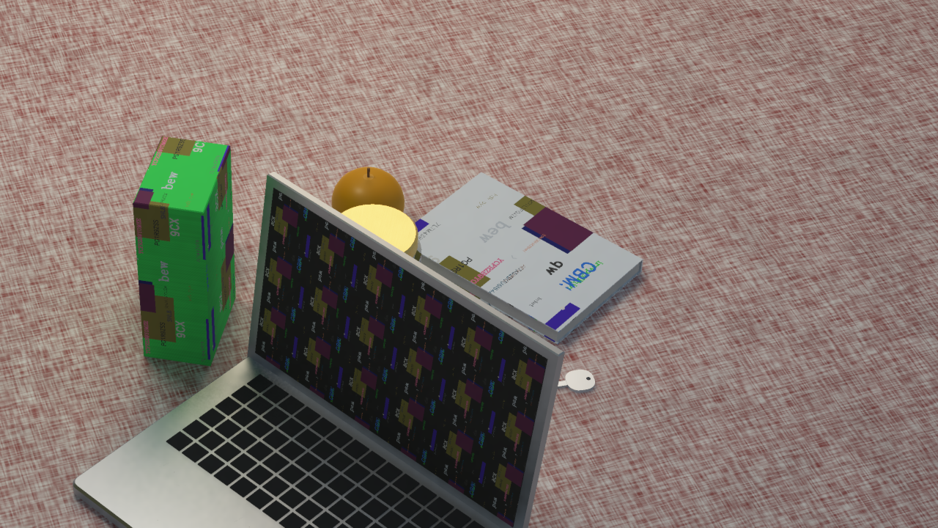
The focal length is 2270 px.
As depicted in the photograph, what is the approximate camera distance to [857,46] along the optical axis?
2391 millimetres

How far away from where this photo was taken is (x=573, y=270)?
81.98 inches

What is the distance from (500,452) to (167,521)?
0.28 m

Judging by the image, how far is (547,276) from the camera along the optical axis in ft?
6.81

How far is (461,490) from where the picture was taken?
6.112ft

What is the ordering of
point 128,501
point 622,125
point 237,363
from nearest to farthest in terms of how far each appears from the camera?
point 128,501 < point 237,363 < point 622,125

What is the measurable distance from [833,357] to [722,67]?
43.4 centimetres

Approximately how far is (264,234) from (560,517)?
13.51 inches

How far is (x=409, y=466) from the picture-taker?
74.62 inches

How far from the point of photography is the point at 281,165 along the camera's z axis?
2.20 m

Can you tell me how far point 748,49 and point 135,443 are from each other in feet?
2.74

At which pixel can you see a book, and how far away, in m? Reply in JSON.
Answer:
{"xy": [522, 257], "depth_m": 2.093}

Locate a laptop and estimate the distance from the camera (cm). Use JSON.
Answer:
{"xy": [346, 400], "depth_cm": 191.7}

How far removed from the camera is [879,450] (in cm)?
194.9

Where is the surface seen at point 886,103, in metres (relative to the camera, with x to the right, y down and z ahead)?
(0.427, -0.164, 2.318)

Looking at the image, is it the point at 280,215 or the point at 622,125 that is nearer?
the point at 280,215

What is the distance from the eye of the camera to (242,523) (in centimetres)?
184.0

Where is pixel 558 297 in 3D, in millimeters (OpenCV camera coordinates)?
(81, 30, 2054)

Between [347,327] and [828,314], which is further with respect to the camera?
[828,314]
